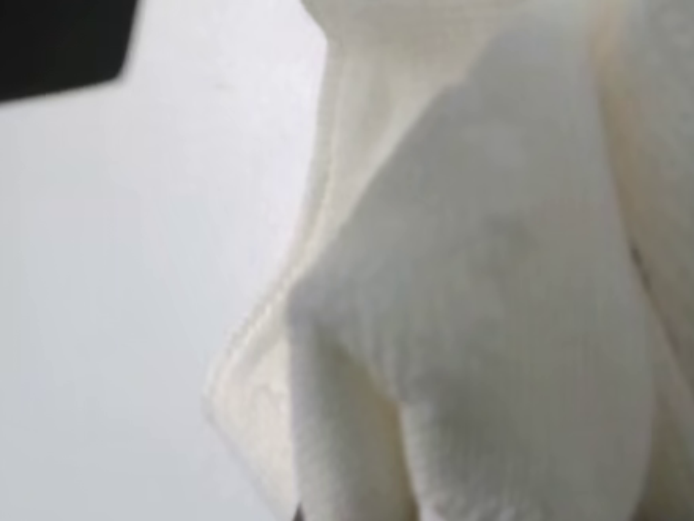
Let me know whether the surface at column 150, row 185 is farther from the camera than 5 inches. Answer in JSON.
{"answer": true}

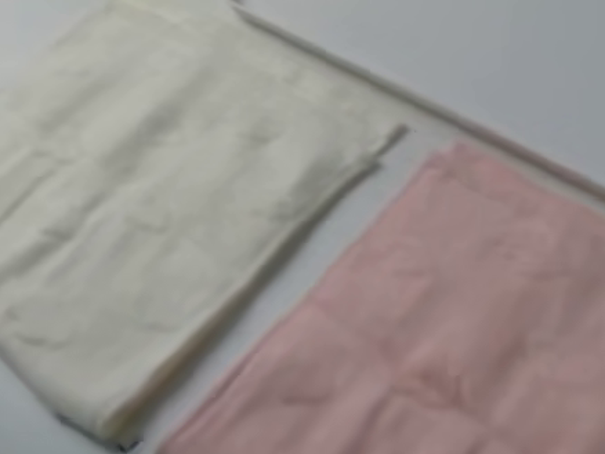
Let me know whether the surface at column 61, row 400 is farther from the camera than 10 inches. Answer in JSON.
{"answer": true}

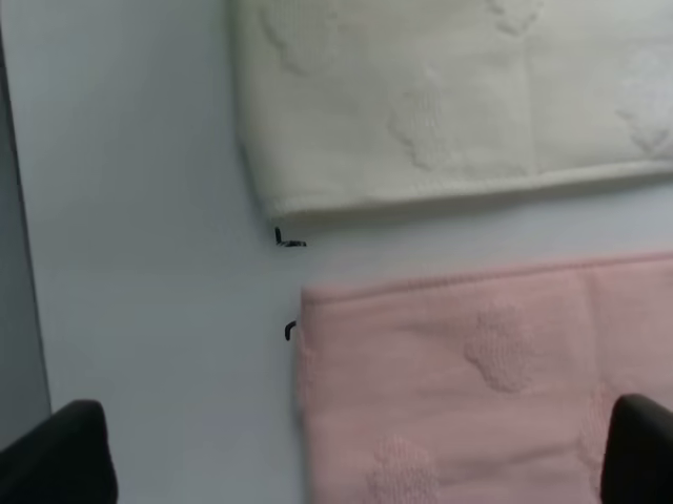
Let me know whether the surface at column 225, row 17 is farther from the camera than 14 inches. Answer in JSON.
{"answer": false}

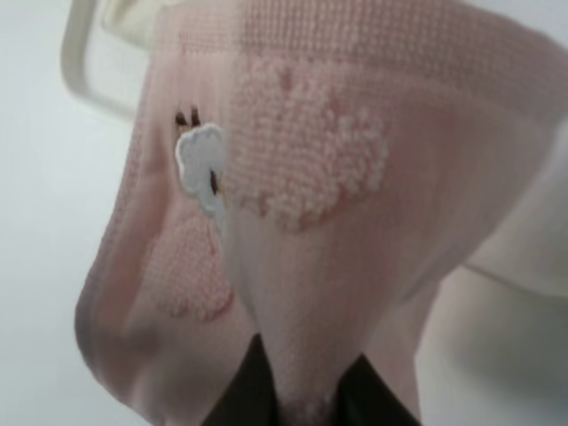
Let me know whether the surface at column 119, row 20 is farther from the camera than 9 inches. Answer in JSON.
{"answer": true}

